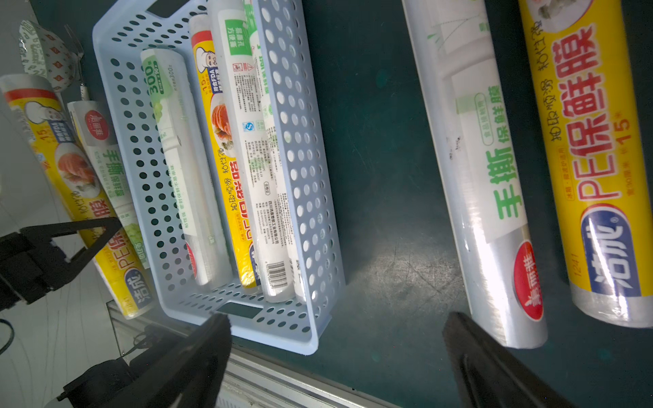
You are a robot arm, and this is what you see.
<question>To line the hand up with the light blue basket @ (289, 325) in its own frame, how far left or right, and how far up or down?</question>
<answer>Left: 4.8 cm / down: 11.6 cm.</answer>
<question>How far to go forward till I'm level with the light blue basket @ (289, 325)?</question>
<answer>8.8 cm.</answer>
